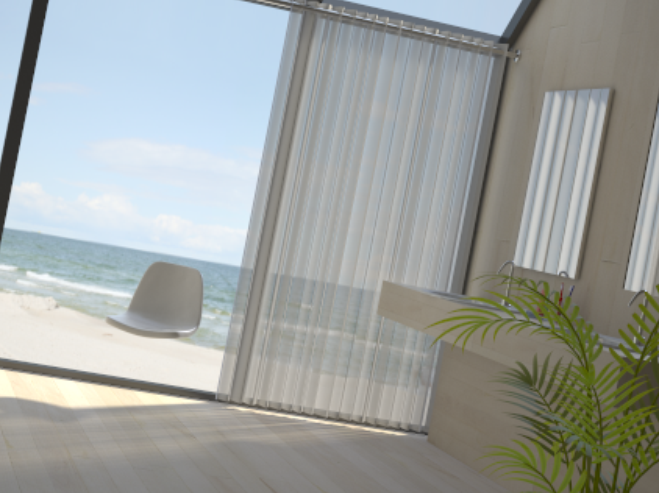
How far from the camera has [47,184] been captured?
16.8 meters

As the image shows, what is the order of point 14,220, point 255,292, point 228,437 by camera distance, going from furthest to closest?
point 14,220 → point 255,292 → point 228,437

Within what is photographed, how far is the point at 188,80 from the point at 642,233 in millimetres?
11803

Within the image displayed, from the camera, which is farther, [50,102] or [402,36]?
[50,102]

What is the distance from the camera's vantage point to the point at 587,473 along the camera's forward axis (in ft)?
10.6

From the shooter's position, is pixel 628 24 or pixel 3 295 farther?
pixel 3 295

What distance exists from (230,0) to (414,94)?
1029 cm

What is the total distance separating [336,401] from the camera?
283 inches

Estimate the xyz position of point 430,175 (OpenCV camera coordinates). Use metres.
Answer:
(0.52, -0.37, 7.24)

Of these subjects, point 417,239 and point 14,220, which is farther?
point 14,220

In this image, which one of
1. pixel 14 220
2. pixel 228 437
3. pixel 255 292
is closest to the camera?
pixel 228 437

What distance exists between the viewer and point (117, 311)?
1711cm

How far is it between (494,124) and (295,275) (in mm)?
1358

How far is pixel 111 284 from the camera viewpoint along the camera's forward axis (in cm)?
1708

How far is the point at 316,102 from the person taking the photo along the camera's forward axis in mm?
7063

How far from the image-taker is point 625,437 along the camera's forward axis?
3.48 m

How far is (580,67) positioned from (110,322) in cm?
252

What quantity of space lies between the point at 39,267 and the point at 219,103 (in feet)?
9.90

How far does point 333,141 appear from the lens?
710 cm

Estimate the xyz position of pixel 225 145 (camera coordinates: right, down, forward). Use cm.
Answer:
(-130, -126, 1719)

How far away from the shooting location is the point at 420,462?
658cm

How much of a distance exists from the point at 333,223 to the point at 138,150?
10295 millimetres

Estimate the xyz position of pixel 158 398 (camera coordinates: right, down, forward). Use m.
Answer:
(-0.84, 0.75, 6.83)
